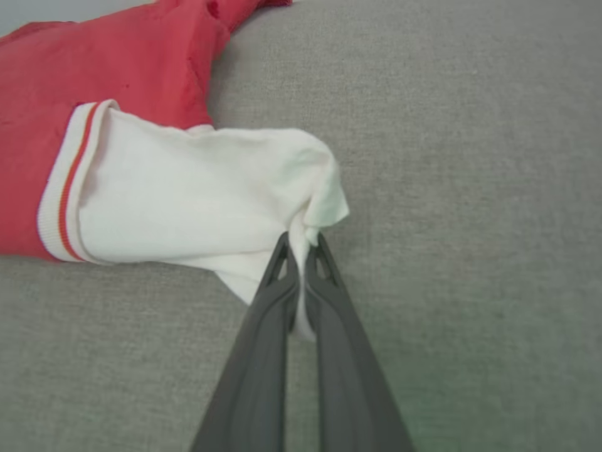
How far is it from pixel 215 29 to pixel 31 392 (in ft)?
0.655

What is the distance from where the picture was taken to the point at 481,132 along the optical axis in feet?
0.476

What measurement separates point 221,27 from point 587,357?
239 mm

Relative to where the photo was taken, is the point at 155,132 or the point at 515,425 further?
the point at 155,132

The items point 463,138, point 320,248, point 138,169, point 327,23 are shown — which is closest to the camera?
point 320,248

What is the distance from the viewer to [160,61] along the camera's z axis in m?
0.156

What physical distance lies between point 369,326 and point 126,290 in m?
0.096

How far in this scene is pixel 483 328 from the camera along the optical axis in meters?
0.104

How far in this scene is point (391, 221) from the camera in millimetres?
126

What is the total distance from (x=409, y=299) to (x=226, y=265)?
6.8 cm

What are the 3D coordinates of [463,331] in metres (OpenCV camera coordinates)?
(0.056, 0.036, 0.105)

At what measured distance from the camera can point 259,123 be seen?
16.1 cm

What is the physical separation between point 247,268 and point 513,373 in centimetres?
9.5

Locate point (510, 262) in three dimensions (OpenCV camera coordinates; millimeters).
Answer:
(79, 14, 114)

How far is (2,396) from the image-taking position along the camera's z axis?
0.109m

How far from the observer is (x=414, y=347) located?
0.104m

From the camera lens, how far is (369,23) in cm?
20.7

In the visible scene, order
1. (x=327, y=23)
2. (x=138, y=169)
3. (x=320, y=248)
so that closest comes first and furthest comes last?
(x=320, y=248) < (x=138, y=169) < (x=327, y=23)

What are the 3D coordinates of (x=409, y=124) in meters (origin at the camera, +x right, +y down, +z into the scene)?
(0.054, -0.050, 0.151)

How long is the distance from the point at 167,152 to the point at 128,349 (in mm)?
75

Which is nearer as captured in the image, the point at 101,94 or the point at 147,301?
the point at 147,301

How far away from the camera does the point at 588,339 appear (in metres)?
0.100
